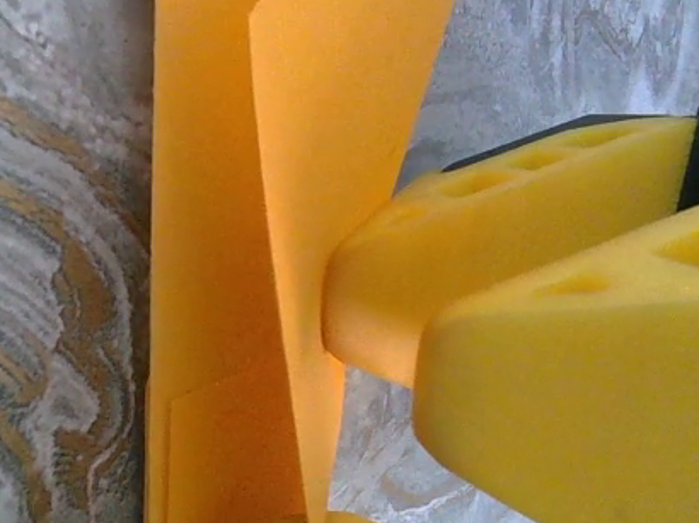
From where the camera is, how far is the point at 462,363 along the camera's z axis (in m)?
0.06

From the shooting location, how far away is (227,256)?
8.4 cm

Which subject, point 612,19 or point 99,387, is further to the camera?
point 612,19

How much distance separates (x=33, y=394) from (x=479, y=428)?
0.04m

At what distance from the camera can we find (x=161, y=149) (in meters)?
0.07

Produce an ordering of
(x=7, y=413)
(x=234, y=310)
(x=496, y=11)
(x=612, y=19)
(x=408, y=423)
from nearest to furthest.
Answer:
(x=7, y=413) → (x=234, y=310) → (x=408, y=423) → (x=496, y=11) → (x=612, y=19)

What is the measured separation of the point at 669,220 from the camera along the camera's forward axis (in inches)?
2.80

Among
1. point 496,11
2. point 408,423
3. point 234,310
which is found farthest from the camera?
point 496,11

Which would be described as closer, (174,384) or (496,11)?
(174,384)

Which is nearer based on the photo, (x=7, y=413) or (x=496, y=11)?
(x=7, y=413)

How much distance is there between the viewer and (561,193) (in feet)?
0.32

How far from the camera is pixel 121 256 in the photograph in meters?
0.07

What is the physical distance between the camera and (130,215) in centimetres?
7.3

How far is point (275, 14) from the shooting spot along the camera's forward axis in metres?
0.08

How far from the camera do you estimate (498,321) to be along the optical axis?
61 mm

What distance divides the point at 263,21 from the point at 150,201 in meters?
0.03

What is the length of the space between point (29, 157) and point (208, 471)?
0.04m

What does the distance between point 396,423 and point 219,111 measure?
7.2cm

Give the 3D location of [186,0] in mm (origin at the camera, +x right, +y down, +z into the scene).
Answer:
(-18, -29, 75)

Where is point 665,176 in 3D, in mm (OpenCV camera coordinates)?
(47, -13, 105)

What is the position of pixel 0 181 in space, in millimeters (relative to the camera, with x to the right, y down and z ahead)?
(-32, -7, 60)

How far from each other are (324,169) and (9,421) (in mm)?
49

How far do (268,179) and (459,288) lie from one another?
0.03m
